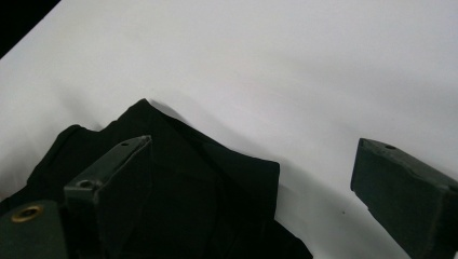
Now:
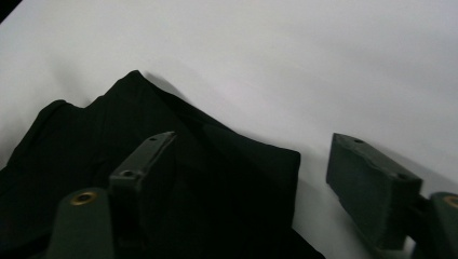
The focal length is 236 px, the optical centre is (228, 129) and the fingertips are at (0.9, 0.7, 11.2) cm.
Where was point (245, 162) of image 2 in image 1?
[240, 173]
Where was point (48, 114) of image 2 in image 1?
[65, 137]
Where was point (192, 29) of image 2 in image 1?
[191, 63]
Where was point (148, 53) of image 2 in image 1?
[152, 83]
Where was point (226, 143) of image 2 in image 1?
[224, 159]
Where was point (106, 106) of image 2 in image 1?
[119, 129]
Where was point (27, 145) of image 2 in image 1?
[47, 163]
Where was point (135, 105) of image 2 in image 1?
[143, 128]
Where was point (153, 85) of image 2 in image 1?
[159, 111]
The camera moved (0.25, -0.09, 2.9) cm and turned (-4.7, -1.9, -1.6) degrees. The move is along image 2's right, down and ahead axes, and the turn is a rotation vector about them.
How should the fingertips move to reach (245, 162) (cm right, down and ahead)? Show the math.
In image 1: (240, 173)
Lens distortion: small
With the camera's turn undone = (240, 173) rotated by (4.7, 1.9, 1.6) degrees = (247, 154)
Parallax in y = 154 − 162 = -8 px, too small to triangulate
Depth by eye ≈ 10.4 cm
Right of the camera = (x − centre x) × depth / focal length = (245 − 228) × 10.4 / 236 = 0.7 cm
Down from the camera = (y − centre y) × depth / focal length = (162 − 129) × 10.4 / 236 = 1.5 cm
Offset = (right, down, depth) − fingertips = (0.7, 1.5, 10.4) − (0.9, 0.7, 11.2) = (-0.2, 0.8, -0.8) cm
Between the fingers? yes
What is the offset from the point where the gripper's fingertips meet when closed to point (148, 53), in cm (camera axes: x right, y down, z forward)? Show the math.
In image 1: (152, 83)
Lens distortion: small
With the camera's turn undone = (152, 83) rotated by (4.7, 1.9, 1.6) degrees = (161, 61)
Parallax in x = 161 − 148 = 13 px
Pixels from centre = 161 − 228 = -67 px
Depth = (focal length × move right − pixels from centre × move ahead) / parallax = (236 × 0.25 − (-67) × 2.9) / 13 = (59 − (-194.3)) / 13 = 253.3 / 13 = 19.5 cm
Right of the camera = (x − centre x) × depth / focal length = (148 − 228) × 19.5 / 236 = -6.6 cm
Down from the camera = (y − centre y) × depth / focal length = (53 − 129) × 19.5 / 236 = -6.3 cm
Offset = (right, down, depth) − fingertips = (-6.6, -6.3, 19.5) − (0.9, 0.7, 11.2) = (-7.5, -7.0, 8.3) cm
Between the fingers? no
